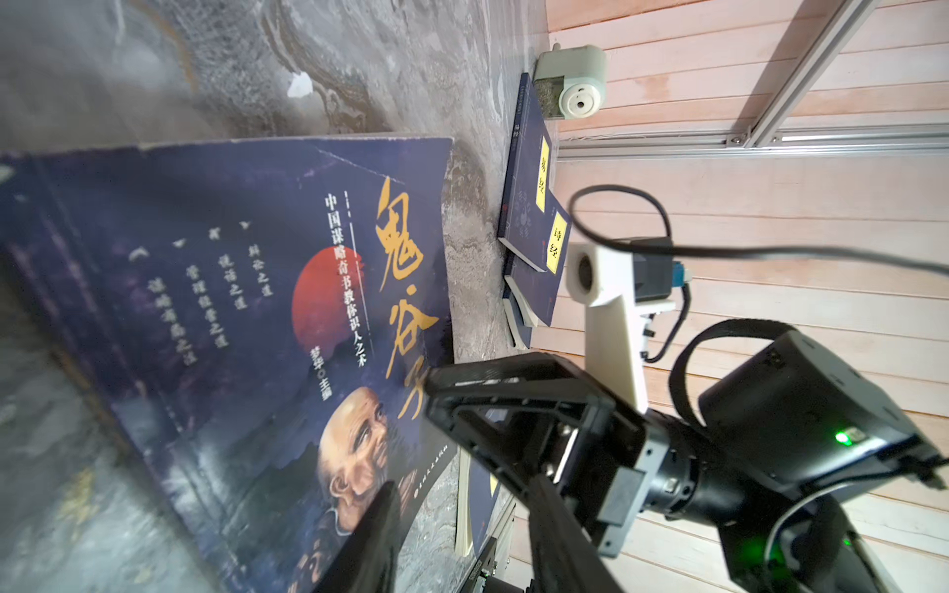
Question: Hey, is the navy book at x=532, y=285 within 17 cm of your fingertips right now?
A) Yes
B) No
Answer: B)

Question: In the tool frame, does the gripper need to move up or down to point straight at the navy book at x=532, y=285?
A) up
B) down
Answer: B)

